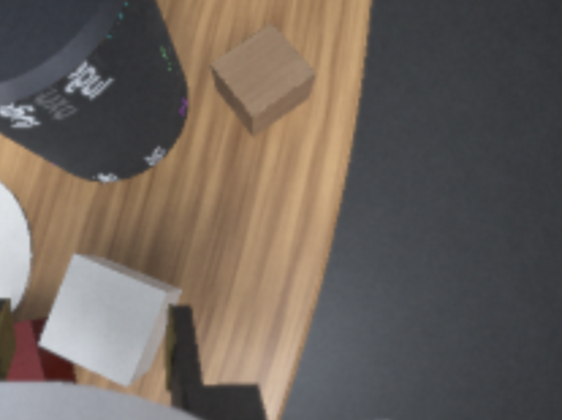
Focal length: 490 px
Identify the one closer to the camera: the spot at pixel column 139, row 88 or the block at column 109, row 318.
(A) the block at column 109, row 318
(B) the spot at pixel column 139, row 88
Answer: B
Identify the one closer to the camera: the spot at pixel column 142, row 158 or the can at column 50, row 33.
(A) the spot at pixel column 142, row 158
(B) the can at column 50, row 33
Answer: B
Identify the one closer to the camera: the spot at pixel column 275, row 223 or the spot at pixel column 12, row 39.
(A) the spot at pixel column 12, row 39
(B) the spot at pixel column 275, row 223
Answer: A
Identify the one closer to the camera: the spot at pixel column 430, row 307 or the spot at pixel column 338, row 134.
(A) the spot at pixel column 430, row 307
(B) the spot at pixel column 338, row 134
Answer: B
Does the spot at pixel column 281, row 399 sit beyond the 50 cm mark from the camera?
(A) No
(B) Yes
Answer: A
